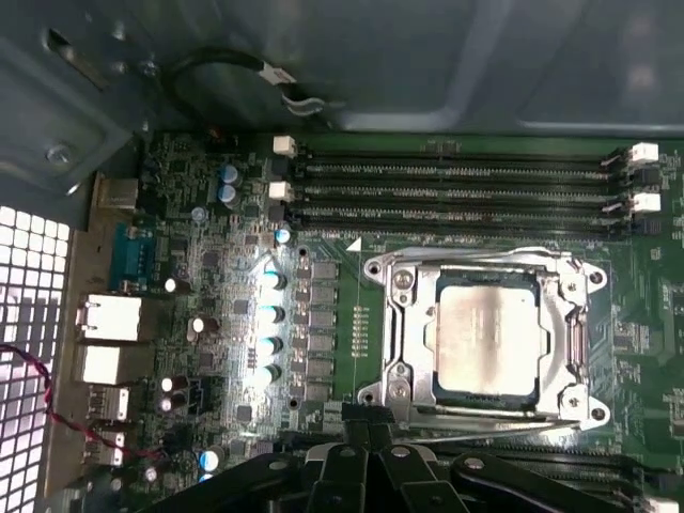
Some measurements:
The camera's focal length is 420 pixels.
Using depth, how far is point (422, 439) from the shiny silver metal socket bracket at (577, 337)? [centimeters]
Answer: 7.7 cm
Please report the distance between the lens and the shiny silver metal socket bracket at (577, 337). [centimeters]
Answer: 17.4 cm
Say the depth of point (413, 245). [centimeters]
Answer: 18.9 cm
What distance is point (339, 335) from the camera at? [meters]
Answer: 0.187 m
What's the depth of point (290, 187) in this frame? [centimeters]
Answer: 18.3 cm
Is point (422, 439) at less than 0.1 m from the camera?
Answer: no
